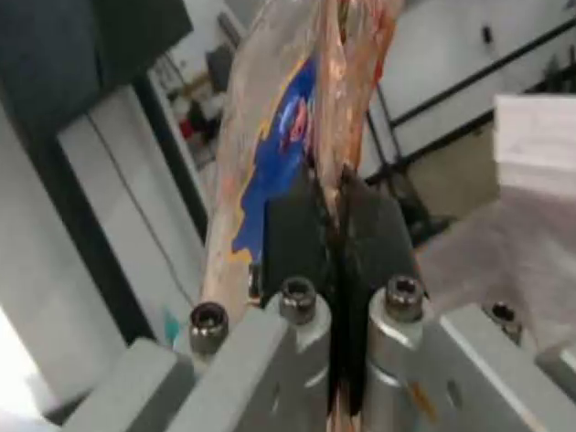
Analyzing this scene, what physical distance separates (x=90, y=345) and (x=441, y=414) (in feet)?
3.002

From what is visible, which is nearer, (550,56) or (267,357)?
(267,357)

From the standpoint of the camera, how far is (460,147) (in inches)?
115.60

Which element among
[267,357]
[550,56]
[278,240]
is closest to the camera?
[267,357]

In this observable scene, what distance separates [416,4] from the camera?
9.246ft

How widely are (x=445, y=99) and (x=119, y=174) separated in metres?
2.520

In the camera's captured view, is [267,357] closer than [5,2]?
Yes

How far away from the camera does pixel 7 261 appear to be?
0.750 meters

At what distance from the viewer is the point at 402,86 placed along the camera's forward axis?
3.012 meters

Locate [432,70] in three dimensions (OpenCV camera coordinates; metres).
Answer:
(0.972, -0.738, 2.986)

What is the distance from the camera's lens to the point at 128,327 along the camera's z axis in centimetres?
86.1

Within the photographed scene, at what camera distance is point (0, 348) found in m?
0.730

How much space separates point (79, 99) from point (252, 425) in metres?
0.862

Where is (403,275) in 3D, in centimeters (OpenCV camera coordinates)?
(2.6, 1.0, 10.3)

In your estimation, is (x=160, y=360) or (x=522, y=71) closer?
(x=160, y=360)

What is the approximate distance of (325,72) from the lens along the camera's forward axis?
14.3 cm

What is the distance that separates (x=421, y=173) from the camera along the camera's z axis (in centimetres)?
290.2

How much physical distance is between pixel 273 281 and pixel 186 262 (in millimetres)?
1180

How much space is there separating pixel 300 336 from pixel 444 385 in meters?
0.028

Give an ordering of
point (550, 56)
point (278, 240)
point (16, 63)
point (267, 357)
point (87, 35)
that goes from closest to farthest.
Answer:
1. point (267, 357)
2. point (278, 240)
3. point (16, 63)
4. point (87, 35)
5. point (550, 56)

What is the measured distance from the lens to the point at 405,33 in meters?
2.862

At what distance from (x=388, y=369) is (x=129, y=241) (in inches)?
39.87

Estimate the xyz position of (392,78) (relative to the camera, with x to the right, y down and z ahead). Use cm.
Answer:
(69.4, -69.4, 296.0)
